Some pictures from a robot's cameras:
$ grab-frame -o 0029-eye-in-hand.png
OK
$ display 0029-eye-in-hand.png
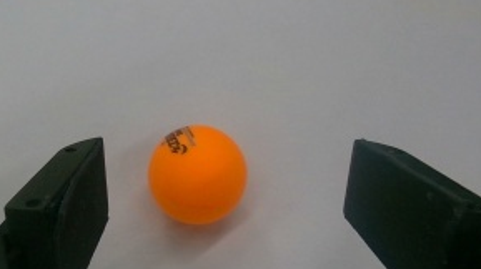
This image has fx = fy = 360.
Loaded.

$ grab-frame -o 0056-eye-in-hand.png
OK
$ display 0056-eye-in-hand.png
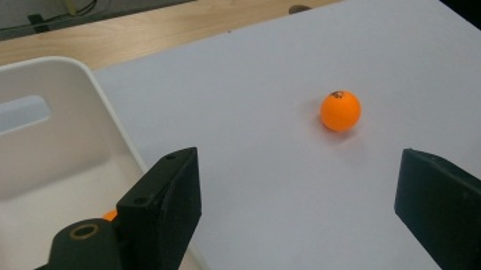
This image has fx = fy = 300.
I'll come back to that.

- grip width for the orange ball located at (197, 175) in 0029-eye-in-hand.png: 0.038 m
